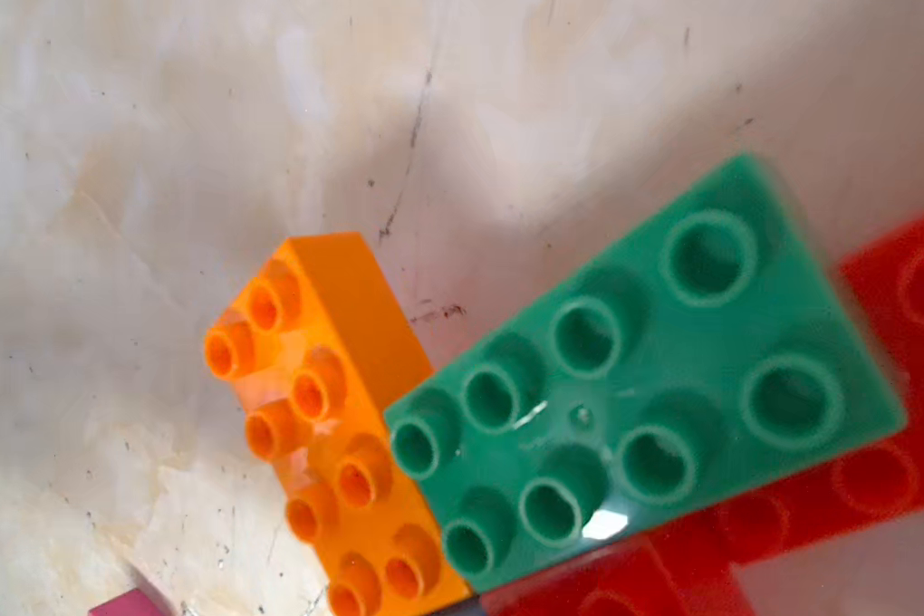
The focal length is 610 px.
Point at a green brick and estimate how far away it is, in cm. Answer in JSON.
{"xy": [687, 376], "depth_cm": 7.1}
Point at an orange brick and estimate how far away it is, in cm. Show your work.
Location: (312, 346)
Edge pixels: (268, 264), (441, 607)
Size in pixels = sqrt((441 - 268)**2 + (607 - 264)**2) = 384 px
Physical size ~ 6.3 cm
Distance = focal length * physical size / size in pixels = 610 * 6.3 / 384 = 10.0 cm
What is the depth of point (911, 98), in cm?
8.8
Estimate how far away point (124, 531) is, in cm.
24.8
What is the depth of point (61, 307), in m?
0.245
